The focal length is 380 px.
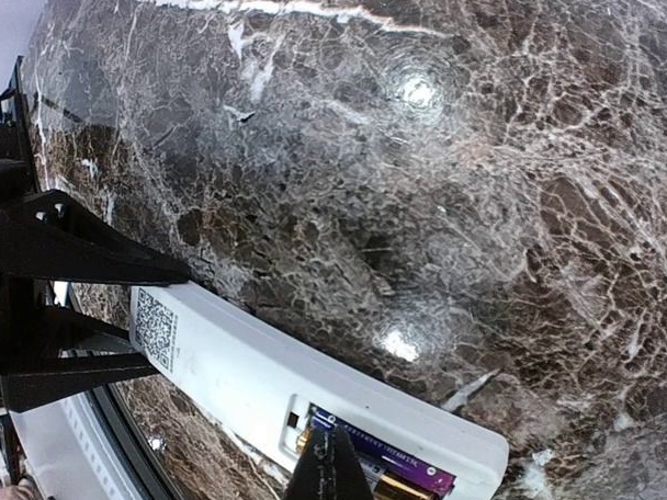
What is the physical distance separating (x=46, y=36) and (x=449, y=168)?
46.8 cm

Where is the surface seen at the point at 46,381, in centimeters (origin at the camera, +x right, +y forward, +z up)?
(-10.8, 10.7, -5.0)

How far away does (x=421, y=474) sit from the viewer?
0.270ft

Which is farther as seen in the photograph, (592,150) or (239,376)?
(239,376)

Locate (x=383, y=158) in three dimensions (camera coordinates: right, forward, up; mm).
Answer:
(15, 107, 27)

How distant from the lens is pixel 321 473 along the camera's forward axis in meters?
0.070

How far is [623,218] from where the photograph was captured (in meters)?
0.074

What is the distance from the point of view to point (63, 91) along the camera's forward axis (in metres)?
0.243

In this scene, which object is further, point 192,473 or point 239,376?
point 192,473

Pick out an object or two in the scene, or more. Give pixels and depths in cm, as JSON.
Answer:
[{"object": "batteries", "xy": [408, 468], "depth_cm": 8.4}]

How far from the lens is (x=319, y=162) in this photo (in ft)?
0.386

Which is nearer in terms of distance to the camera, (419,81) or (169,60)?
(419,81)

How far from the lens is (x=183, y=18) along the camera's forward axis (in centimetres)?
15.5

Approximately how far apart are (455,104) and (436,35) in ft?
0.077

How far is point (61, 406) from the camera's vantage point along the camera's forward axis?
0.257 m

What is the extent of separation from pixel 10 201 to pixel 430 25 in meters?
0.175

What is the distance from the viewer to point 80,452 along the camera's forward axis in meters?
0.245

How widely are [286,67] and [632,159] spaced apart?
11.3cm
